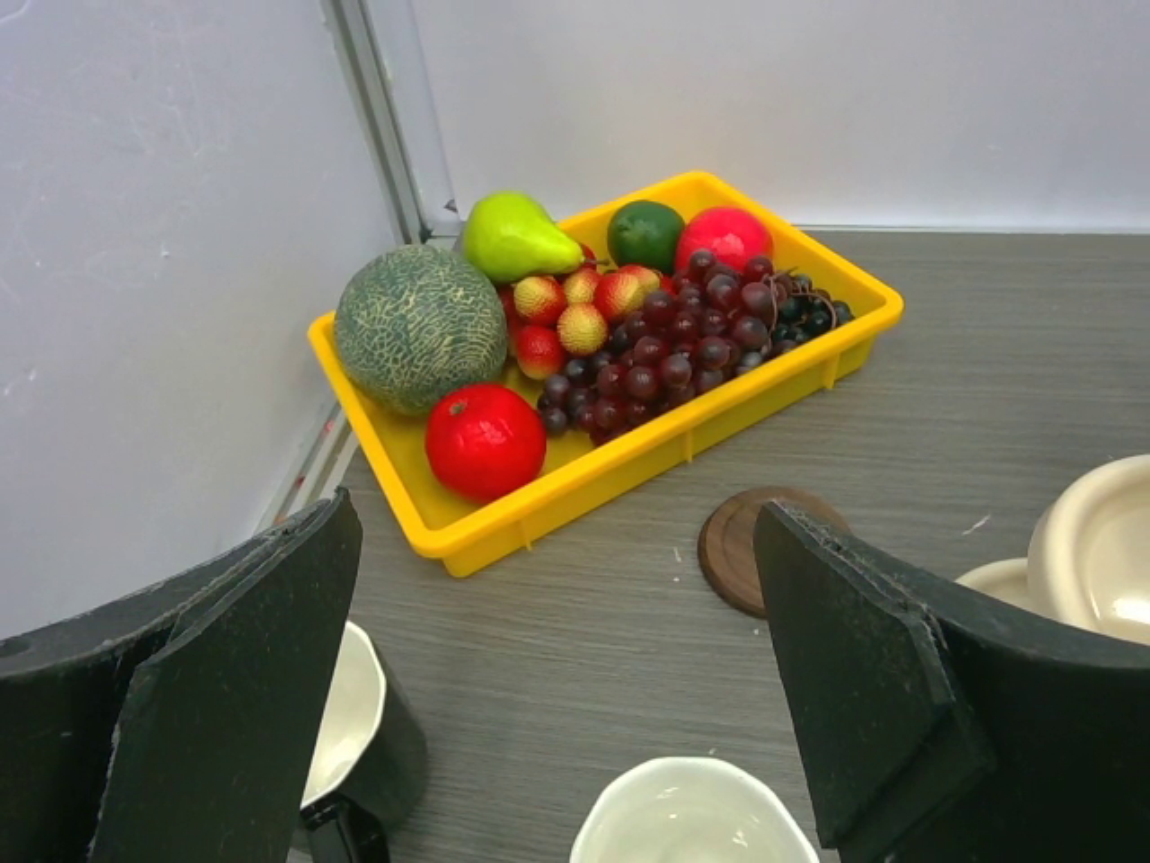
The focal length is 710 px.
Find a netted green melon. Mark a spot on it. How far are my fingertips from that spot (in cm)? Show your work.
Where the fingertips would meet: at (560, 522), depth ≈ 14.9 cm
Netted green melon: at (421, 328), depth ≈ 44.9 cm
Ahead = object depth − fingertip depth = 44.9 − 14.9 = 30.0 cm
Right of the fingertips ≈ -9.5 cm
Down from the fingertips ≈ -8.6 cm
Straight-line distance = √(ahead² + right² + down²) = √(30.0² + (-9.5)² + (-8.6)²) = 32.6 cm
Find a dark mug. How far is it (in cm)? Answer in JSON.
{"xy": [369, 763], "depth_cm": 27.8}
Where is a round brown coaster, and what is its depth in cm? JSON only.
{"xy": [728, 567], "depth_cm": 41.5}
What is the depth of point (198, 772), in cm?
8.3
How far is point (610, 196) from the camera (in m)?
0.705
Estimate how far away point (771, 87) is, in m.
0.602
